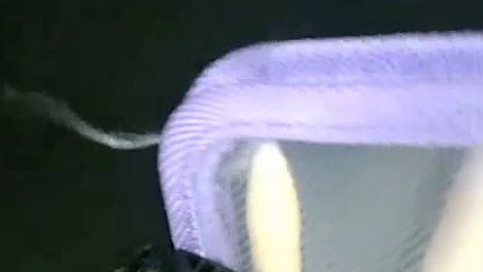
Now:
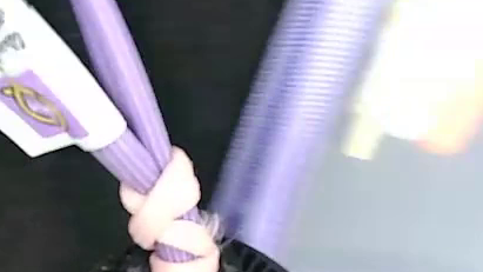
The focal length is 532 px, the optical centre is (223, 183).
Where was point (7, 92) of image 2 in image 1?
out of view
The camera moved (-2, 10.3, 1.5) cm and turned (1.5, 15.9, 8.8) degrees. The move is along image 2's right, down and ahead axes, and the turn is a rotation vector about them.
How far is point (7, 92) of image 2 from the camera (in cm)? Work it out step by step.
In image 1: out of view, so can't triangulate
Depth by eye ≈ 9.4 cm
